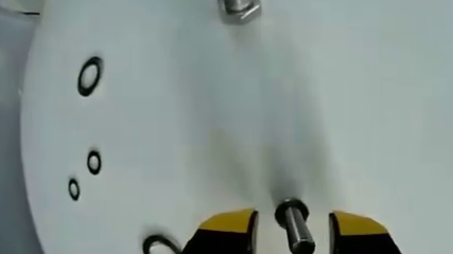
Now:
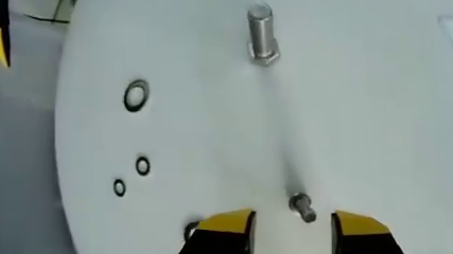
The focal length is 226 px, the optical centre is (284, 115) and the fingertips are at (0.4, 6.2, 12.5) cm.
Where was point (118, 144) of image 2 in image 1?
[71, 136]
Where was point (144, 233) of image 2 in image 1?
[104, 245]
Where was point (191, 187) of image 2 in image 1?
[149, 189]
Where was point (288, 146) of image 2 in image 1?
[272, 129]
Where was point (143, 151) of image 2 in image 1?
[96, 144]
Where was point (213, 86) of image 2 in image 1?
[176, 54]
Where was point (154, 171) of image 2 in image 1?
[105, 169]
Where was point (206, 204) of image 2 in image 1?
[169, 211]
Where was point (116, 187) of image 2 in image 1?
[70, 189]
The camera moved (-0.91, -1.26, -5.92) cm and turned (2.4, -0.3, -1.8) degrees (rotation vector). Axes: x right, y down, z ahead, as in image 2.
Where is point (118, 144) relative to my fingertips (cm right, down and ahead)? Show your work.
Same point in image 1: (71, 136)
Lens distortion: too large to triangulate
Depth ≈ 19.0 cm
Right of the camera ≈ -17.6 cm
Down from the camera ≈ 3.0 cm
From the fingertips = (right, down, depth) - fingertips = (-17.6, 3.0, 19.0) - (0.4, 6.2, 12.5) = (-18.0, -3.2, 6.5) cm
Is that point where the fingertips would close? no
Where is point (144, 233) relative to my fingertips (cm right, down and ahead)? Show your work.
Same point in image 1: (104, 245)
Lens distortion: too large to triangulate
Depth ≈ 17.1 cm
Right of the camera ≈ -14.0 cm
Down from the camera ≈ 11.8 cm
From the fingertips = (right, down, depth) - fingertips = (-14.0, 11.8, 17.1) - (0.4, 6.2, 12.5) = (-14.4, 5.6, 4.6) cm
Is that point where the fingertips would close? no
